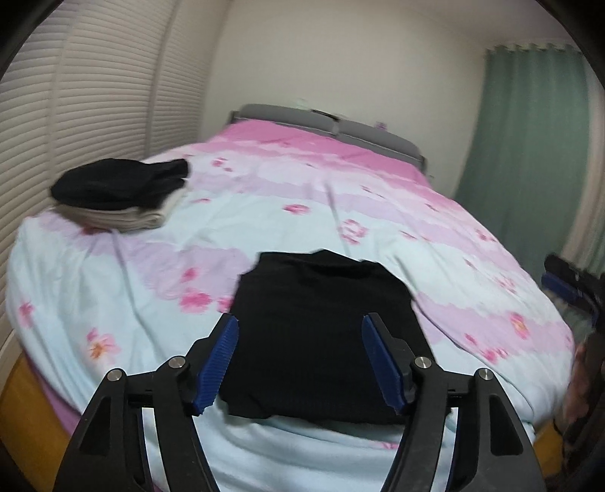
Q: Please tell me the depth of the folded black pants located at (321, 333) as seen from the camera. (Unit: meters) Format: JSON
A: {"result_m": 0.263}
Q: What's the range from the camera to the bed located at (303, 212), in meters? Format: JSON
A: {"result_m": 0.532}
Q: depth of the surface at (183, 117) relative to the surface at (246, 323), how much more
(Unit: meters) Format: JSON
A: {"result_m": 1.400}
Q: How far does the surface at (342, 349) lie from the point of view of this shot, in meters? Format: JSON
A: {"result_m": 0.249}
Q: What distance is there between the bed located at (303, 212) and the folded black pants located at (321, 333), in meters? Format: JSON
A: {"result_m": 0.332}
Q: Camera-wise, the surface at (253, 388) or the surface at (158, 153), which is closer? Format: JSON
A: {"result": "surface at (253, 388)"}
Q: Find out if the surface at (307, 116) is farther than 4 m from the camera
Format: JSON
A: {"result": false}
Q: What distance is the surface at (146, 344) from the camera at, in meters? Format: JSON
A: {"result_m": 0.206}
